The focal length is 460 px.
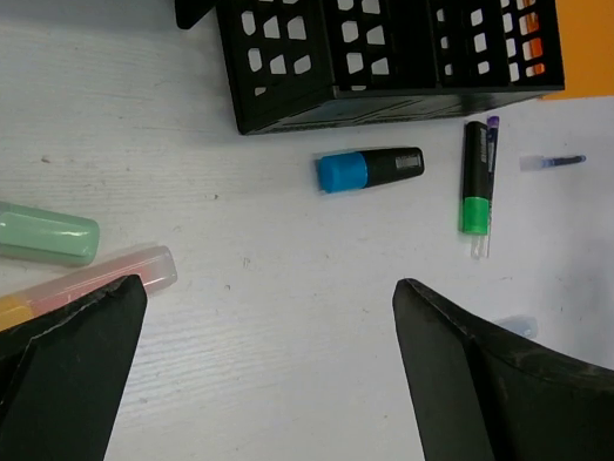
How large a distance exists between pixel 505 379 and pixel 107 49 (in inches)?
9.70

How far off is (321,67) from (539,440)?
0.191 m

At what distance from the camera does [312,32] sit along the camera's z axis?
0.730 feet

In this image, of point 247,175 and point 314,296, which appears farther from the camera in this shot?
point 314,296

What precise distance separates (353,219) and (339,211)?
0.015m

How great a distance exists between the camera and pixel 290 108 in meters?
0.245

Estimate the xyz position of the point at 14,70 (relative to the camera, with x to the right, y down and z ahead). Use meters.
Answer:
(-0.140, -0.077, 0.213)

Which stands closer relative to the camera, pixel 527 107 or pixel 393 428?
pixel 393 428

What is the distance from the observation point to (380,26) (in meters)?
0.362

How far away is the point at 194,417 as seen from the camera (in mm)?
263

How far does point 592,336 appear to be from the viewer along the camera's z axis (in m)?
0.594

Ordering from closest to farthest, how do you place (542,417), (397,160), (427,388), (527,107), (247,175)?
(542,417)
(427,388)
(247,175)
(397,160)
(527,107)

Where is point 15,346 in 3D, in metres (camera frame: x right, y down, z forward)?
(-0.056, 0.022, 0.085)

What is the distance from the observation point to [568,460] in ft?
0.202

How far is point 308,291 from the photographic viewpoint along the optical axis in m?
0.318

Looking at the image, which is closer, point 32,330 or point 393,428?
point 32,330

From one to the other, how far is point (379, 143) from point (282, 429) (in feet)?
0.732

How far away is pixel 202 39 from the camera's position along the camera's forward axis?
275 mm

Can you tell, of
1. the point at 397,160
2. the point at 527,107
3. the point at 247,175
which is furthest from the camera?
the point at 527,107

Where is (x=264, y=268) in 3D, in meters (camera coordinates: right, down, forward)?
(-0.027, 0.024, 0.297)

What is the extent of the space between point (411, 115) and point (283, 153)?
0.114 m

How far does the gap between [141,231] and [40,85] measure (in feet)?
0.288

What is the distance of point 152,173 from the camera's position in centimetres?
25.3
